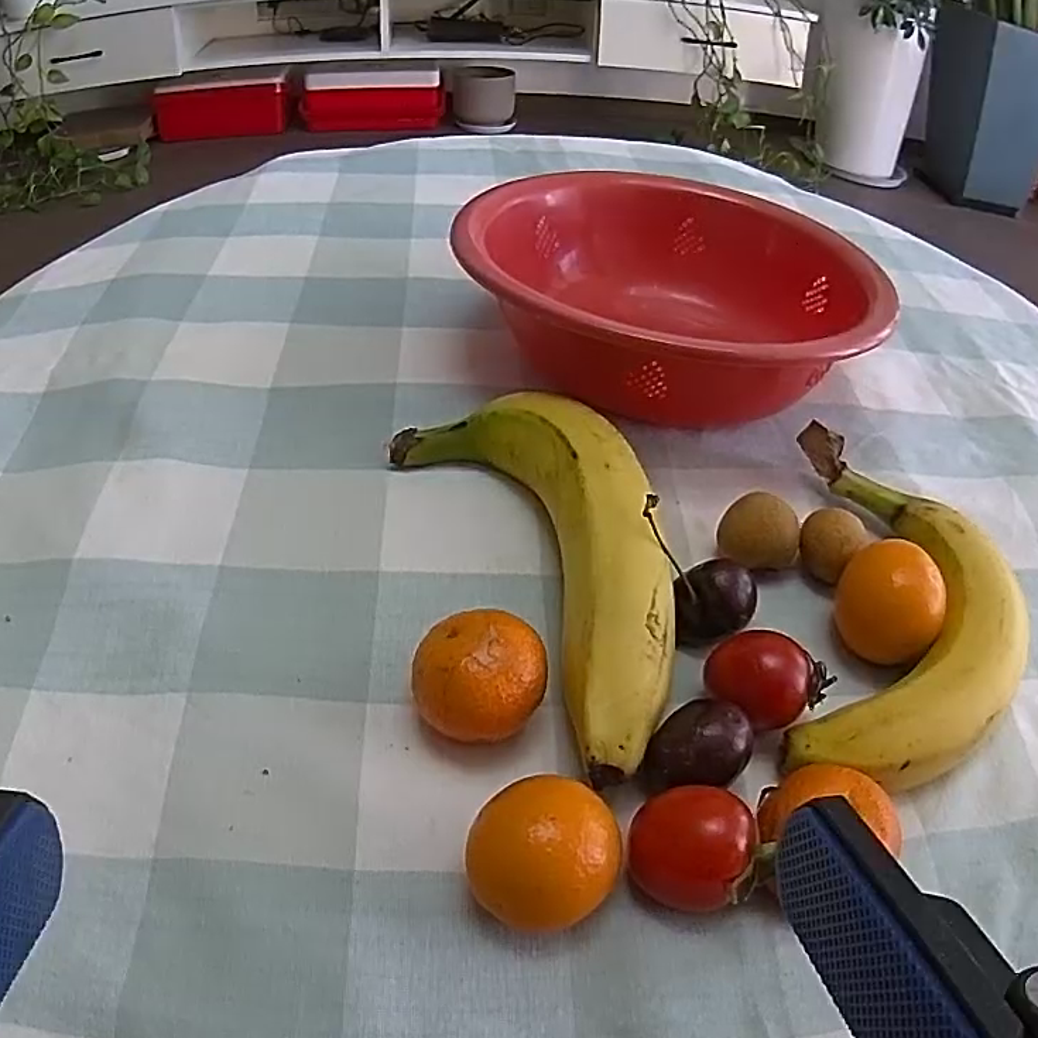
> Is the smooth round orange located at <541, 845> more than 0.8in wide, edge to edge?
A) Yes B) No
A
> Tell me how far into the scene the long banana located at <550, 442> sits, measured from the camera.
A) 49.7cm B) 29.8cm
B
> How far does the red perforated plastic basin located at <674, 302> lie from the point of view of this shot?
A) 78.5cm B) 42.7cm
B
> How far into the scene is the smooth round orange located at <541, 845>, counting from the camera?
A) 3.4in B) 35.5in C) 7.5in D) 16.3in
C
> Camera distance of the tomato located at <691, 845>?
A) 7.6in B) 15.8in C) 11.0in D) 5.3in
A
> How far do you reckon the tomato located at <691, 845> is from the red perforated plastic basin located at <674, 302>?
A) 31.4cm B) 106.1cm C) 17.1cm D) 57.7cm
A
